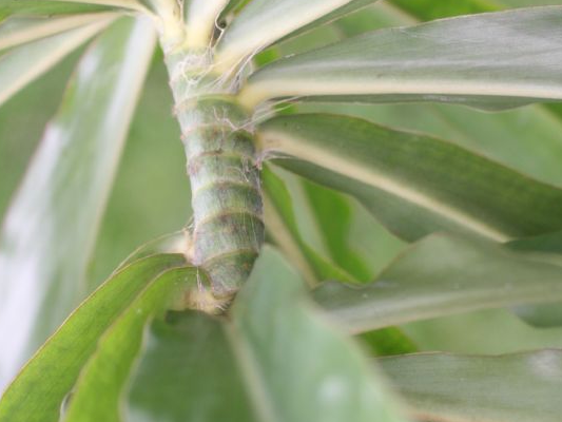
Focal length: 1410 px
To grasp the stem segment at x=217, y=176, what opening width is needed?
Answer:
1.4 centimeters
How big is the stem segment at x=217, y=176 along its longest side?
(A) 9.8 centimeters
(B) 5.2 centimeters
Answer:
(B) 5.2 centimeters
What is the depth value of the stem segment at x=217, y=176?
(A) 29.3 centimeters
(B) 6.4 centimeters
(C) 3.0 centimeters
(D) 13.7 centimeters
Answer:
(A) 29.3 centimeters
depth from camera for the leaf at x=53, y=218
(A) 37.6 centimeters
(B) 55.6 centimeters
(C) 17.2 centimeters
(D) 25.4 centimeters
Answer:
(A) 37.6 centimeters
